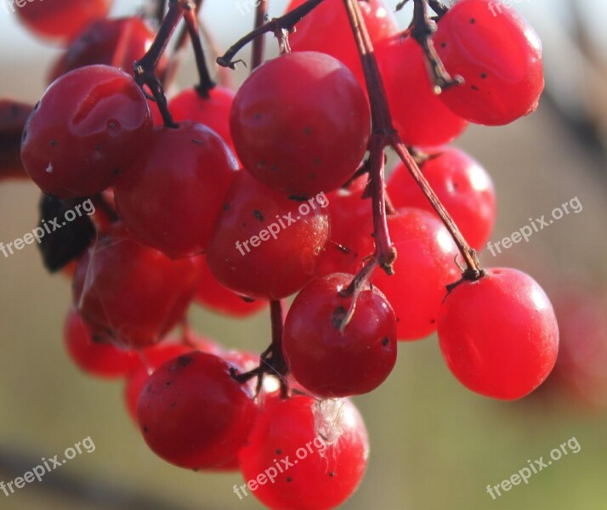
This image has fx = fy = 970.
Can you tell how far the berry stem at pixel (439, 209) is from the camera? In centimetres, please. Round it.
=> Estimated at 6 cm.
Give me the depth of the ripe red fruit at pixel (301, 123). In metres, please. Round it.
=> 0.06 m.
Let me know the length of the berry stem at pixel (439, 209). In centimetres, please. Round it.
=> Approximately 1 cm.
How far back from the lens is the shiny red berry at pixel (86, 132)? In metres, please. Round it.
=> It's about 0.06 m away.
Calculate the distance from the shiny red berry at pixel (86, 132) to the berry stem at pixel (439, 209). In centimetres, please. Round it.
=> Straight line: 2 cm.
